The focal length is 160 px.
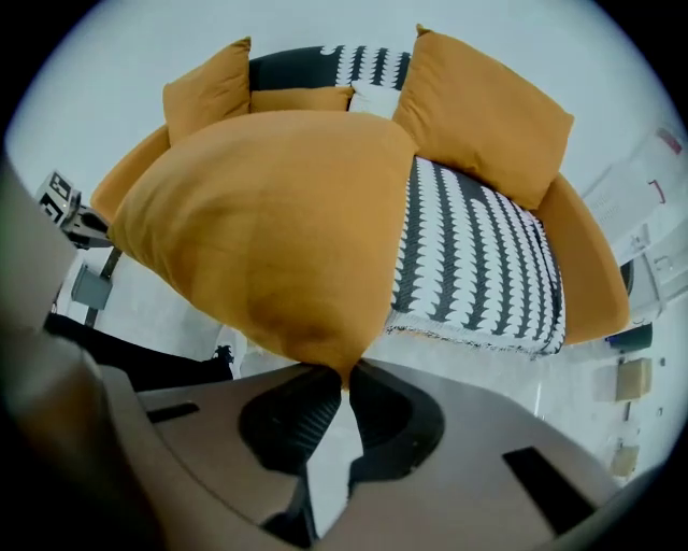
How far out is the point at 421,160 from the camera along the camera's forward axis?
35.4cm

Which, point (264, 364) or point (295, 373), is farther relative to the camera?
point (264, 364)

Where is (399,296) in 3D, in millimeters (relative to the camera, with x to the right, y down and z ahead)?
(76, 30, 220)

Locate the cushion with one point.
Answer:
(269,226)

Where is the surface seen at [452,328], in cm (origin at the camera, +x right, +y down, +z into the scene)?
(17.1, 8.6, 22.6)

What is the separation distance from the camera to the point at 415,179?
0.310 m

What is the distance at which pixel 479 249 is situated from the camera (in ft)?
0.810

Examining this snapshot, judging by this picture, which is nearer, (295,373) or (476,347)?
(295,373)

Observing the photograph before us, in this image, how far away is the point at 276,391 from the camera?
0.062 m

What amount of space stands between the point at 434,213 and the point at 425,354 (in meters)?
0.496

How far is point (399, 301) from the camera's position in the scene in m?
0.220

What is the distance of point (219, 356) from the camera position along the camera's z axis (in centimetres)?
45.4

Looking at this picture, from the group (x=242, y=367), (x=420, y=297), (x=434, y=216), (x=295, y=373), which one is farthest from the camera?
(x=242, y=367)

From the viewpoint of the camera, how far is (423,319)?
0.726 ft

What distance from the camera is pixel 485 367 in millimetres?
502

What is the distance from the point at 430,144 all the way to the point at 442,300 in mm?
388

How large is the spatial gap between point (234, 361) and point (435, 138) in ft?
2.966

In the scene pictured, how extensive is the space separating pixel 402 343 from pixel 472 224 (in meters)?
0.440
